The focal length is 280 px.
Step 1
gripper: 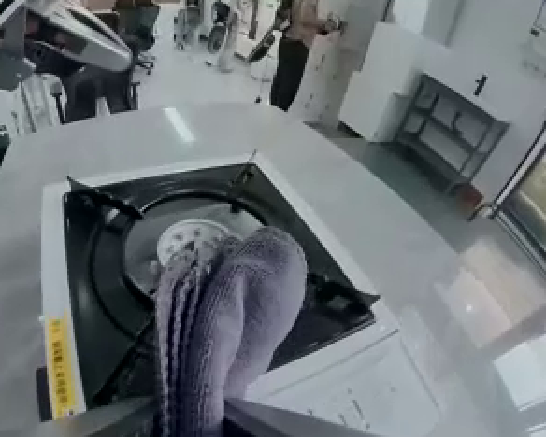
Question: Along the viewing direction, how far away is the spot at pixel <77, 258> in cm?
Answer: About 18 centimeters

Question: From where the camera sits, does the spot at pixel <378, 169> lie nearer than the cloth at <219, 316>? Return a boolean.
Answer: False

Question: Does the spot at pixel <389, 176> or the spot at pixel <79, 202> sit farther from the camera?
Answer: The spot at pixel <389, 176>

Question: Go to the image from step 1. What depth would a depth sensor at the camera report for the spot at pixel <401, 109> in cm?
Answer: About 245 centimeters

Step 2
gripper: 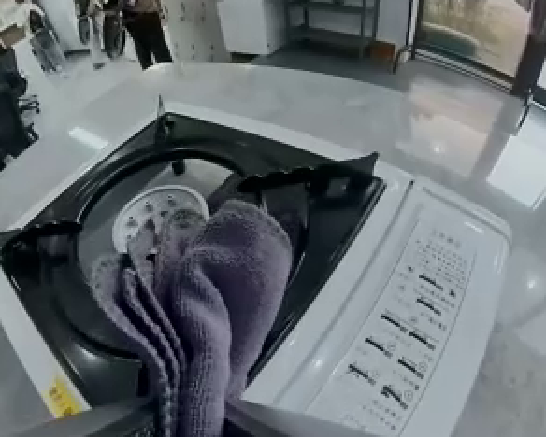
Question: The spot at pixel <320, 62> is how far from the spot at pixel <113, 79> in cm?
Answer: About 266 centimeters

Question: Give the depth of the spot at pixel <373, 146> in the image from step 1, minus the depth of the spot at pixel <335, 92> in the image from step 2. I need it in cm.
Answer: 213 centimeters

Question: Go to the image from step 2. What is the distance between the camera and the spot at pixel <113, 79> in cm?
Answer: About 321 centimeters

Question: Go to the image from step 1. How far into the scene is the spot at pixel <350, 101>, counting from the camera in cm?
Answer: About 271 centimeters

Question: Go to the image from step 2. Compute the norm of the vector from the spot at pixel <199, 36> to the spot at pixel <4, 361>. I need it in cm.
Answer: About 328 centimeters

